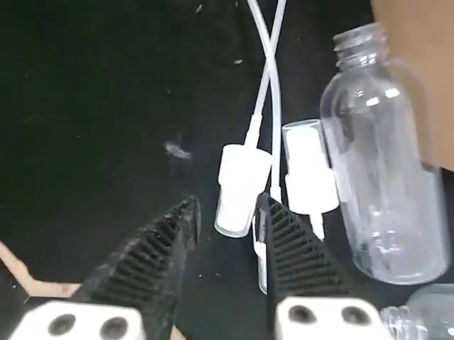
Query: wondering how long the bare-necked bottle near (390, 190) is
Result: 11.5 cm
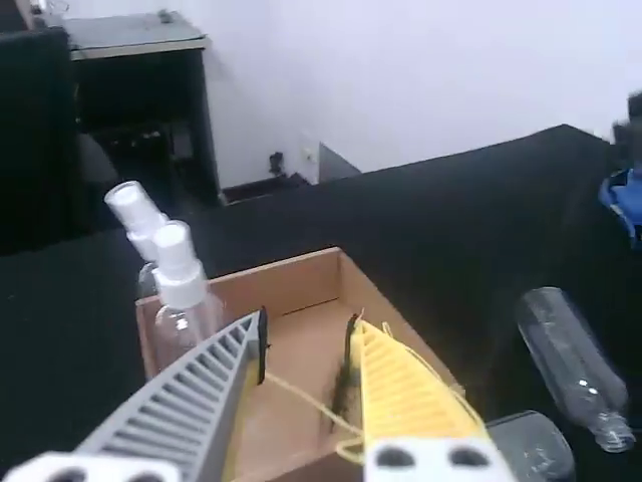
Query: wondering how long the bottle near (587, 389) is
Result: 11.8 cm
